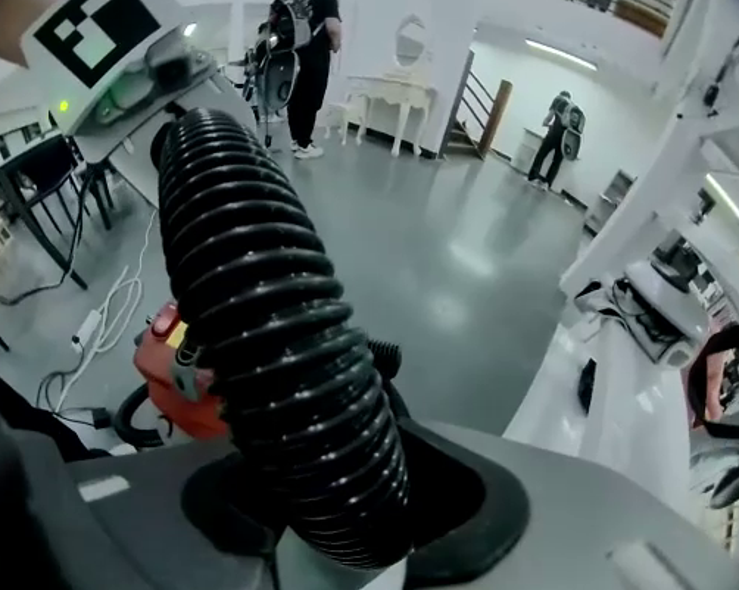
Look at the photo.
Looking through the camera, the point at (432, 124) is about 6.9 feet away.
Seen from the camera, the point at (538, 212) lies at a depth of 6.6 feet.
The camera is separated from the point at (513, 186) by 8.0 feet.
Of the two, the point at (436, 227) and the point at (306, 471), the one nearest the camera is the point at (306, 471).
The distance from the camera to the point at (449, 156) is 8.8 feet.
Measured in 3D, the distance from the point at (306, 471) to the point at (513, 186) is 10.9 feet.
